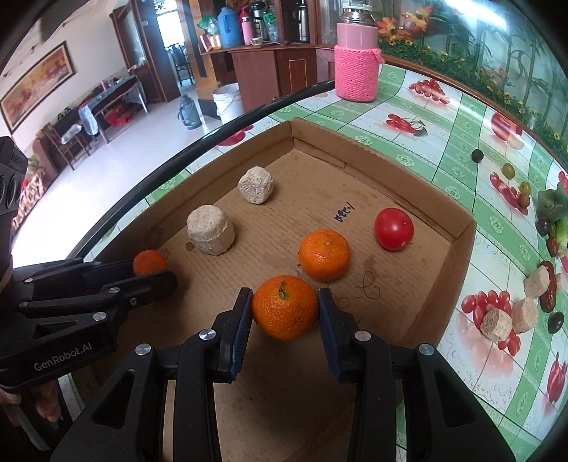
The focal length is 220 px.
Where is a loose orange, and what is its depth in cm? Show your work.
Position in the image: (324, 254)
Endpoints: (324, 229), (324, 282)
Apparent span = 282 - 229 = 53 px
Real span: about 3.3 cm
Depth = focal length * real span / apparent span = 220 * 3.3 / 53 = 13.7 cm
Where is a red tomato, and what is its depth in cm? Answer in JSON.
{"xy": [394, 228], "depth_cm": 13.4}
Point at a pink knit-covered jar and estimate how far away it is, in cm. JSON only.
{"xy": [357, 64], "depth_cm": 24.5}
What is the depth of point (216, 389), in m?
0.108
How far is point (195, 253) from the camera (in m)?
0.165
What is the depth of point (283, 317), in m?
0.098
